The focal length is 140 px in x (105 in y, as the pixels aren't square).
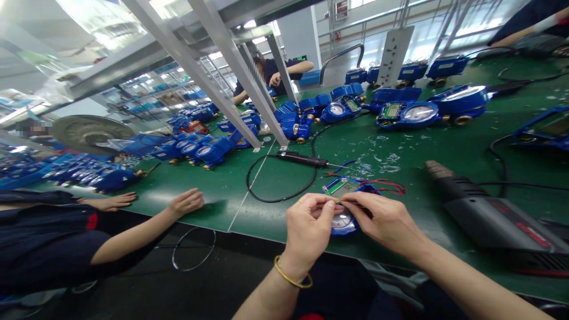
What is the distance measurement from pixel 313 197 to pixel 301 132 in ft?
1.301

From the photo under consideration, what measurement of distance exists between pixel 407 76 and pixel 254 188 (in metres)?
0.979

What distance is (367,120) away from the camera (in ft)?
2.032

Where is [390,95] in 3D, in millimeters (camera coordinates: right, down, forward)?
(369, -321, 518)

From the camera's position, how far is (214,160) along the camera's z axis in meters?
0.584

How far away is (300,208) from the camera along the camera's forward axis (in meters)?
0.200

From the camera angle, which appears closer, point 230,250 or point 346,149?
point 346,149

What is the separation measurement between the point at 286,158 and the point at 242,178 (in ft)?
0.620

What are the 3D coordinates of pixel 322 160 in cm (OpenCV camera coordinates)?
(9.9, 0.0, 42.8)

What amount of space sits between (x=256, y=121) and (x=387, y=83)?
1.811 feet

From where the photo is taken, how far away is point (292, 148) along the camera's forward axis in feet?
1.851

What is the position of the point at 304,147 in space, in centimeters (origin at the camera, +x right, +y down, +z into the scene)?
(5.6, -7.0, 55.7)

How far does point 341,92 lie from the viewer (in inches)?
24.89

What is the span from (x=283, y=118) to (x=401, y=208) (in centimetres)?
57.1

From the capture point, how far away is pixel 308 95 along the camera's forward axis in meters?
1.374

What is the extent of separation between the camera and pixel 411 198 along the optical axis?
0.322 m

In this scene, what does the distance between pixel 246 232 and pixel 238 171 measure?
28.2cm

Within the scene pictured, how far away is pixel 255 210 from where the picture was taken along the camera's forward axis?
405mm

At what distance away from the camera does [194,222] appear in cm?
43.7
